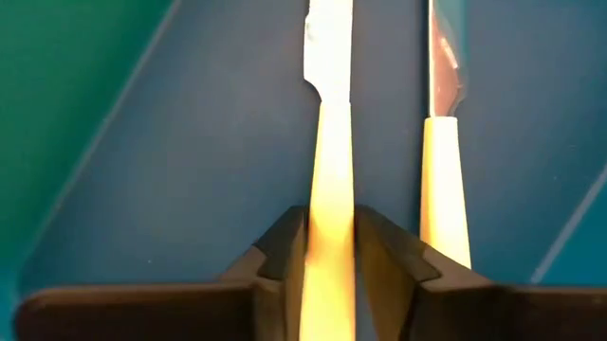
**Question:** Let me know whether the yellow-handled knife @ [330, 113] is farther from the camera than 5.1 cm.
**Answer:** yes

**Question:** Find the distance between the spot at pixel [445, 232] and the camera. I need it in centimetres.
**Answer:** 10.0

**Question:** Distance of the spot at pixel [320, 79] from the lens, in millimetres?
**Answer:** 105

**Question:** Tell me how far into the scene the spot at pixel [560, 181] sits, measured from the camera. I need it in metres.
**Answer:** 0.112

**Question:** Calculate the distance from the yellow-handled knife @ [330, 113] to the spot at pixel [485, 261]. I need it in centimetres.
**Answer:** 8.0

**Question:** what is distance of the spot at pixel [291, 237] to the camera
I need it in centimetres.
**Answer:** 7.7

